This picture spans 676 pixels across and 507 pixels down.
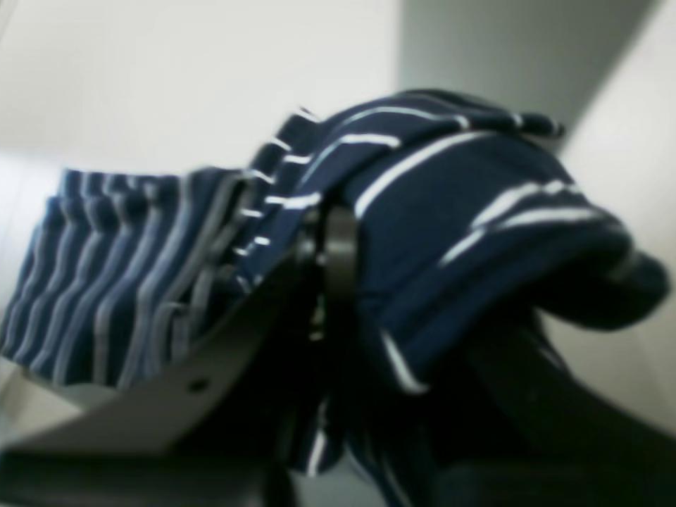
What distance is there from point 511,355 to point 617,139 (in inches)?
7.80

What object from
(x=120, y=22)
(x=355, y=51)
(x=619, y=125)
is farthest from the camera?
(x=120, y=22)

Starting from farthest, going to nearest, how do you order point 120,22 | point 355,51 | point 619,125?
point 120,22
point 355,51
point 619,125

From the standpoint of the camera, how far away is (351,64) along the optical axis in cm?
28.5

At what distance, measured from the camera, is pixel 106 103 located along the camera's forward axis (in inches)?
16.03

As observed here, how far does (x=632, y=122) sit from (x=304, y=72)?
8.79 inches

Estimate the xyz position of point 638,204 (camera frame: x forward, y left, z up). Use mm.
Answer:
(189, -155, 25)

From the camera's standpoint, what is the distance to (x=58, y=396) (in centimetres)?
33.7

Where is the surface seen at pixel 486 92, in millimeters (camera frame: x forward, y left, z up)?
(236, -93, 101)

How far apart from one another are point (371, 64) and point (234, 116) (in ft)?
0.396

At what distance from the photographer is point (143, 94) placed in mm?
383

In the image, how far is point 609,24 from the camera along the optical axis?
211mm

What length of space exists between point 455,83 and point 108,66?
1.226ft

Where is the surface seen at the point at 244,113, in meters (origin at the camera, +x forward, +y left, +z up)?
(0.320, 0.075, 0.114)

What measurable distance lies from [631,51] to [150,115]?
37.8cm

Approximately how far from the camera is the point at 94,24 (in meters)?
0.452

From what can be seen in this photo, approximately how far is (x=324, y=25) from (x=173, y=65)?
15.9 centimetres

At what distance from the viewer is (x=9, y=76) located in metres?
0.515

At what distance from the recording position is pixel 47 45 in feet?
1.605

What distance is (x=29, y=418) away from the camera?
35.0cm

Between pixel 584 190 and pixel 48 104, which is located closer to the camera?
pixel 584 190

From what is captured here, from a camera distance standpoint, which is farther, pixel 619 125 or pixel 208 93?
pixel 208 93
